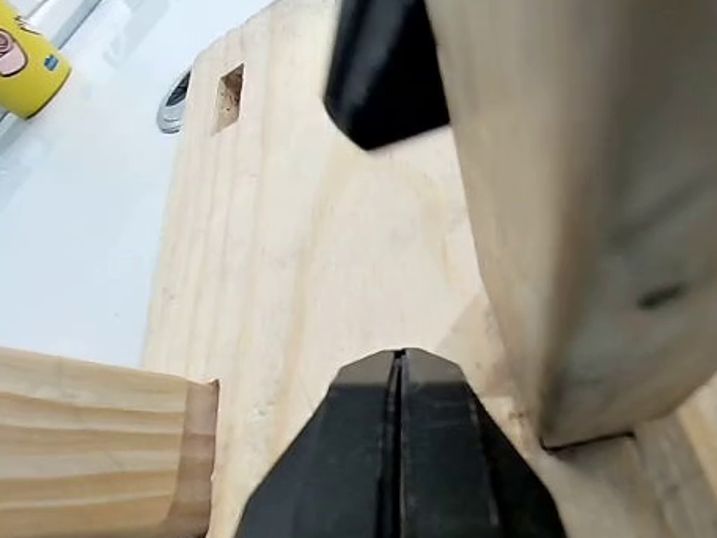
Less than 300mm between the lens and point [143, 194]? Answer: Yep
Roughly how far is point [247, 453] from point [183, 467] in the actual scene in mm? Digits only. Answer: 14
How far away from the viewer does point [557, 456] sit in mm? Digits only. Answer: 75
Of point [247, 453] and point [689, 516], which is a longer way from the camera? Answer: point [247, 453]
